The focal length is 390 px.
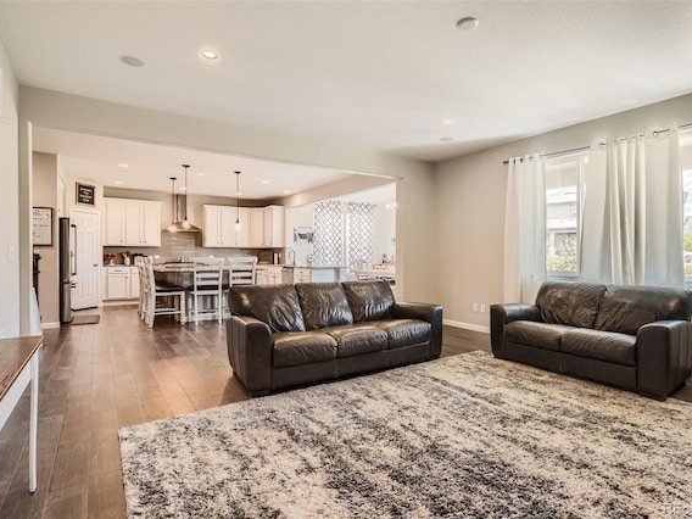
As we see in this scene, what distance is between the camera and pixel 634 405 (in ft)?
9.44

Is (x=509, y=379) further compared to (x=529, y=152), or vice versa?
(x=529, y=152)

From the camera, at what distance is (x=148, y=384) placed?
3425 millimetres

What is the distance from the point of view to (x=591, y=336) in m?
3.35

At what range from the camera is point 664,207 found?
385 centimetres

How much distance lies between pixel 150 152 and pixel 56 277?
2.54 m

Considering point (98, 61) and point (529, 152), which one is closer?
point (98, 61)

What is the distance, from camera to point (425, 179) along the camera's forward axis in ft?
20.9

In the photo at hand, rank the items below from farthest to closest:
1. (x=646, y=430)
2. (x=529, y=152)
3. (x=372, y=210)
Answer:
1. (x=372, y=210)
2. (x=529, y=152)
3. (x=646, y=430)

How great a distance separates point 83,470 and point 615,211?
5060 millimetres

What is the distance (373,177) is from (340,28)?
3992 millimetres

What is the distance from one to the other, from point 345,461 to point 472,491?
659 millimetres

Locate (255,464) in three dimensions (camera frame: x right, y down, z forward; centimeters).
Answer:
(-48, 109, 208)

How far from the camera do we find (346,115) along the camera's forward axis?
4352mm

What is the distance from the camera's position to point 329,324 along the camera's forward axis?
3988 mm

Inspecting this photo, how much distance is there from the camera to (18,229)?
361 centimetres

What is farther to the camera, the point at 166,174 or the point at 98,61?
the point at 166,174

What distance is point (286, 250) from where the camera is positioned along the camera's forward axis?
10097 millimetres

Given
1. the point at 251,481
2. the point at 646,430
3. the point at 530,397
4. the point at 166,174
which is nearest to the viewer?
the point at 251,481

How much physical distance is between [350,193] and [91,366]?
5.12 metres

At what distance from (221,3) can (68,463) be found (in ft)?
9.21

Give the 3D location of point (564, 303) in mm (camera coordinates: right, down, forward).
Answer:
(2368, 481, 4192)

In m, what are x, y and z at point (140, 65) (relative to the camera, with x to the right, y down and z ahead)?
(-1.68, -1.59, 3.23)
